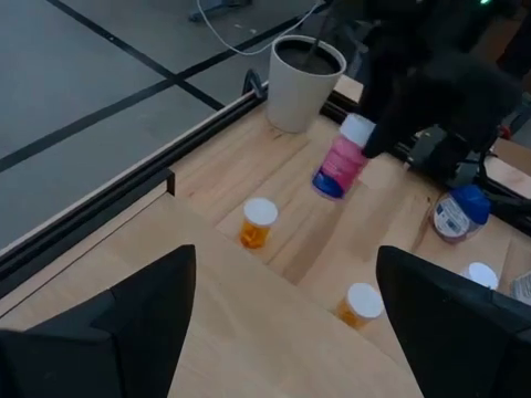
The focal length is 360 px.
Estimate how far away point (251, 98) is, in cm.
72.9
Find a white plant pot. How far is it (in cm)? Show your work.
Position in the image: (305, 82)
Edges: (301, 131), (310, 37)
Span in pixels = √((310 - 301)² + (131 - 37)²) = 94 px
Physical span ≈ 17.3 cm
Distance from the camera = focal length × physical span / span in pixels = 360 × 17.3 / 94 = 66.3 cm
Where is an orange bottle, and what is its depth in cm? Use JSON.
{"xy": [257, 224], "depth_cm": 47.0}
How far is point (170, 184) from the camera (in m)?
0.363
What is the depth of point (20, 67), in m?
1.939
